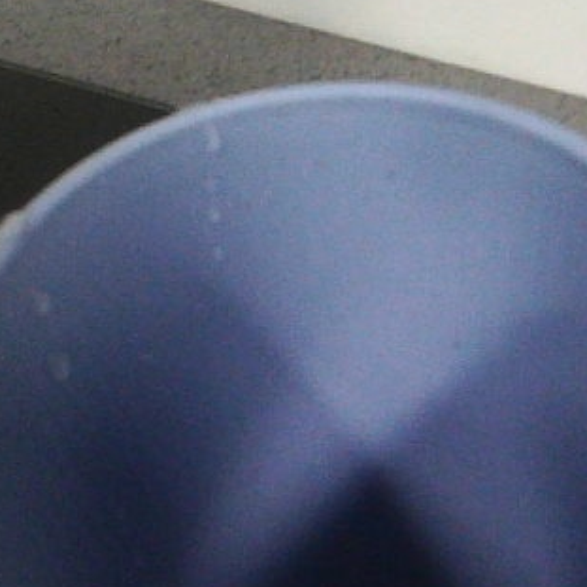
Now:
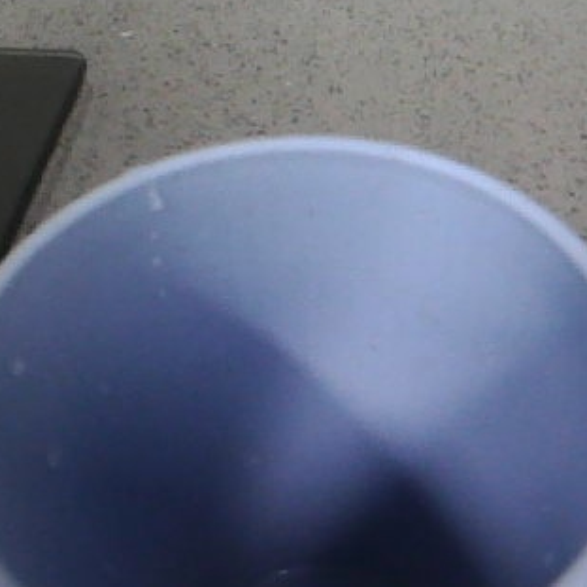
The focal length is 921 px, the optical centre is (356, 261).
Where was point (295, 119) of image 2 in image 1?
hidden
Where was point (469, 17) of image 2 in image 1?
hidden
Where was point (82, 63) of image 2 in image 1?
hidden
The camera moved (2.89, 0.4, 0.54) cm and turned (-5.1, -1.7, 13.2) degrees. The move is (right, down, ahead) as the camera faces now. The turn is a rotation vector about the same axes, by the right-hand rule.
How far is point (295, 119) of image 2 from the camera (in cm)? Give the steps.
Match in image 1: hidden, so can't triangulate
Depth by eye ≈ 32.6 cm
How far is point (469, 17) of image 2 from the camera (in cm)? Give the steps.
Match in image 1: hidden, so can't triangulate
Depth by eye ≈ 37.6 cm
